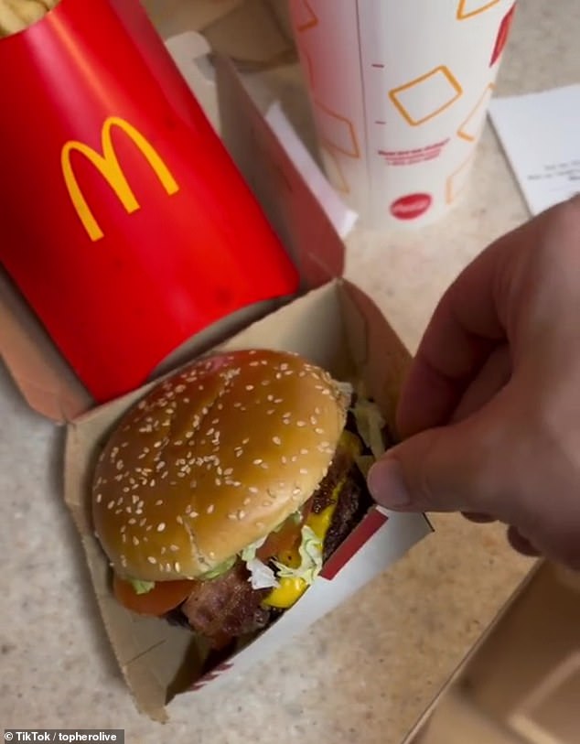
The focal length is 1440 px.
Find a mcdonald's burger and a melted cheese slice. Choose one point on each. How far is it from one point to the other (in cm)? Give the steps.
Mcdonald's burger: at (231, 489), depth ≈ 47.3 cm
Melted cheese slice: at (319, 530), depth ≈ 49.6 cm
Gap across the image ≈ 3.4 cm
Depth gap = 49.6 - 47.3 = 2.3 cm
Straight-line distance = √(gap across the image² + depth gap²) = √(3.4² + 2.3²) = 4.1 cm
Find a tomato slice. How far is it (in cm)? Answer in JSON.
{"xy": [154, 597], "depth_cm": 50.2}
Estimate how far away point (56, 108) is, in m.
0.481
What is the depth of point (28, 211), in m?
0.500
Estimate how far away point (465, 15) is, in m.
0.464
